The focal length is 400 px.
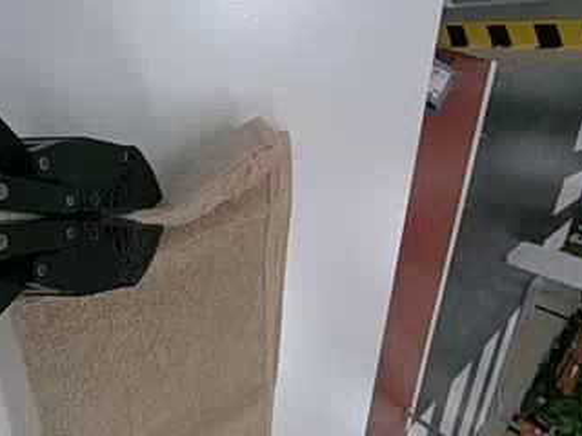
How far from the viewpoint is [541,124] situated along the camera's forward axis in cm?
381.3

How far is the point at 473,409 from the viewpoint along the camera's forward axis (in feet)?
16.749

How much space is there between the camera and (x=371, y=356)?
47.7cm

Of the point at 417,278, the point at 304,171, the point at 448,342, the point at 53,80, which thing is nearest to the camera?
the point at 53,80

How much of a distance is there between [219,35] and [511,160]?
385.3cm

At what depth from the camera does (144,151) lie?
8.13 inches

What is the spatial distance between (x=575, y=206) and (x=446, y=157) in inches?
219.63

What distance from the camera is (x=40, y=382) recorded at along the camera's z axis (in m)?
0.199

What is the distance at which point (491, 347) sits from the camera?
4984 millimetres

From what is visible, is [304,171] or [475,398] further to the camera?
[475,398]

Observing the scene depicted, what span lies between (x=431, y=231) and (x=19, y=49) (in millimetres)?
2733

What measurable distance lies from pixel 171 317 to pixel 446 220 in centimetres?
278.4

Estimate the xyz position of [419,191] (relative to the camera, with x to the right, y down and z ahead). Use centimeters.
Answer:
(78.0, -16.1, 238.7)

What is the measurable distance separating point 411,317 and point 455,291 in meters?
0.707

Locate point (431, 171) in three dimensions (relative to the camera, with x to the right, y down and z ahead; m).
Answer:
(0.870, -0.287, 2.417)

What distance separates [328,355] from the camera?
404 mm

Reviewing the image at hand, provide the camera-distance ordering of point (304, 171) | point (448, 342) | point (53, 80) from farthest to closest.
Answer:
point (448, 342) > point (304, 171) > point (53, 80)

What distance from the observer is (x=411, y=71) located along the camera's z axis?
35.7 centimetres

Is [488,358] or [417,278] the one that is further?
[488,358]

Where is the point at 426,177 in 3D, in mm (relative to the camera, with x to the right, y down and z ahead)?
(827, -251, 2393)

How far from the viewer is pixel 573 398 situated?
839.1 cm

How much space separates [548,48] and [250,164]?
1.862 metres
